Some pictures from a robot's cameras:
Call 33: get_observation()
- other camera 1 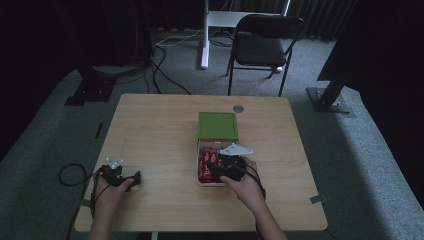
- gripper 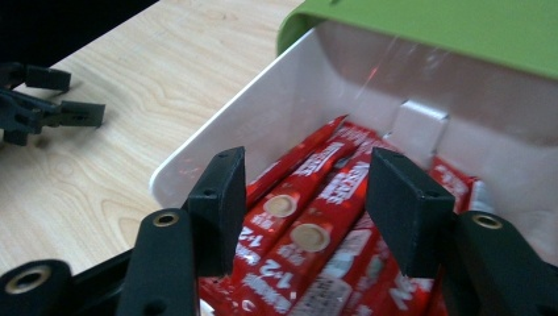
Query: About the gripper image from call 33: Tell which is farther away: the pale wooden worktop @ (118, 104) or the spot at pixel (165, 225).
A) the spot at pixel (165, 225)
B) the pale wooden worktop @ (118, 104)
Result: B
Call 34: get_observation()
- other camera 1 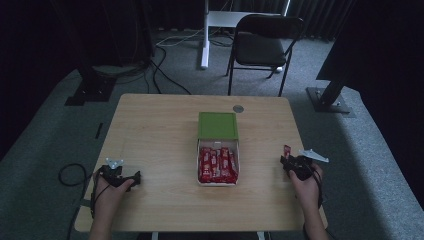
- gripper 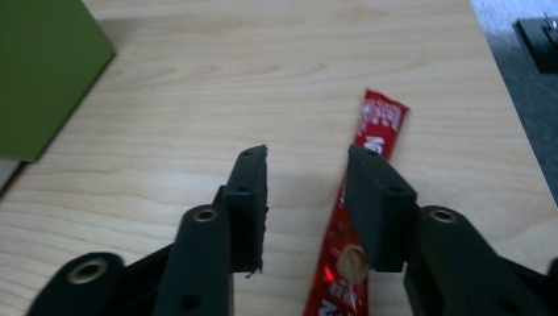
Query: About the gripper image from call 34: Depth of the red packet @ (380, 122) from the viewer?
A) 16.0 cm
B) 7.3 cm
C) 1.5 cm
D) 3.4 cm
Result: A
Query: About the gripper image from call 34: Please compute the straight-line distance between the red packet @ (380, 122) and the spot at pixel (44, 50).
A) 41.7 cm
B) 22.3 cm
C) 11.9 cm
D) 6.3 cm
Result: B
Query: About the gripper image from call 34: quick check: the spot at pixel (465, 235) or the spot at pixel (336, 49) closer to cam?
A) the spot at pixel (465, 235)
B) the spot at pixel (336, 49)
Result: A
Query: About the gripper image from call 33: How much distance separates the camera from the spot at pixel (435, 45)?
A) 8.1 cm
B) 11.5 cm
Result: B
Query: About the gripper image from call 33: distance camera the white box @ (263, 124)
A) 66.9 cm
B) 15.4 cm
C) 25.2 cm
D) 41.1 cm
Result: B
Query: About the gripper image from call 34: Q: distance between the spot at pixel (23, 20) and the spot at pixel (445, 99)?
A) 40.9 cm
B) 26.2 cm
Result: B
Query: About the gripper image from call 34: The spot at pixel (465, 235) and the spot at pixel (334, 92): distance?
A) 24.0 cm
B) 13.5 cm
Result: B
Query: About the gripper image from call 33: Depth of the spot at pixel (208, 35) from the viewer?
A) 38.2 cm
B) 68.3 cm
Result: A
